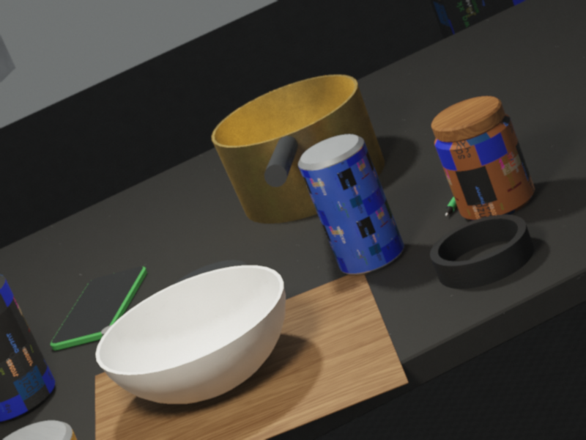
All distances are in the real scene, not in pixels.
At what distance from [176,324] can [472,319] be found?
29.8 cm

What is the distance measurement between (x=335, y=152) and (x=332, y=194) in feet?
0.130

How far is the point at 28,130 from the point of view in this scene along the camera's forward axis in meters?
5.845

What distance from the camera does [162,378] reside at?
1.426 meters

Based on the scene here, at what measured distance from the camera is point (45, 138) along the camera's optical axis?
18.599ft

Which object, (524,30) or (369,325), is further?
(524,30)

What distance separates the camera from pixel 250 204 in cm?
182.0

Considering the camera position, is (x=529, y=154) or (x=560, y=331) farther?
(x=560, y=331)

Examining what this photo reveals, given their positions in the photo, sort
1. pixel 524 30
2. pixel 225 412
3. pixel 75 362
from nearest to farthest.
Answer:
1. pixel 225 412
2. pixel 75 362
3. pixel 524 30

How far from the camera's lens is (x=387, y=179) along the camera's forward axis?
1804 mm

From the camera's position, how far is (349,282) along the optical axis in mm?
1598

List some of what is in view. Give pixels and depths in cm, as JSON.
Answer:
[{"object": "jar", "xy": [482, 158], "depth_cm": 157.5}, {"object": "pot", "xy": [280, 121], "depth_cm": 191.9}]

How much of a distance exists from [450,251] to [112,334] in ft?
1.049

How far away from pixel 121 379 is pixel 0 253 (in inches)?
25.50

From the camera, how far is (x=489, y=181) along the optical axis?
1.583 meters

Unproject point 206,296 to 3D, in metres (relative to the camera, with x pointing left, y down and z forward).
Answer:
(0.081, 0.072, 1.581)

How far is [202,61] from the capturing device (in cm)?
581.2

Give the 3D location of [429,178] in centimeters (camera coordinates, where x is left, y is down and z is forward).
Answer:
(-14.3, -4.3, 176.1)
